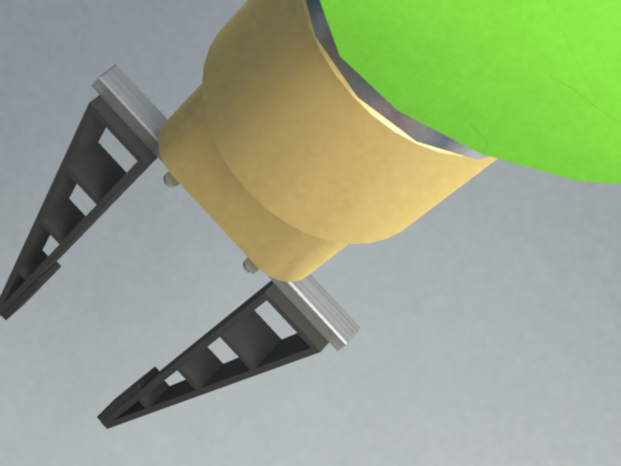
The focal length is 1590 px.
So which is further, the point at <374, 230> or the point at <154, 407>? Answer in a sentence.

Of the point at <374, 230> and the point at <154, 407>, the one farther from the camera is the point at <154, 407>.

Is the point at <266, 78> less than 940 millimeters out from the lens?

Yes

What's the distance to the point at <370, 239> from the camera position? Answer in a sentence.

From the viewpoint of this photo, the point at <370, 239> is 418 millimeters away.

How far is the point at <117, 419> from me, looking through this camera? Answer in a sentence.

Looking through the camera, the point at <117, 419> is about 557 millimeters away.

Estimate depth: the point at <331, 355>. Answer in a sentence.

From where the picture was taken, the point at <331, 355> is about 704 millimeters away.

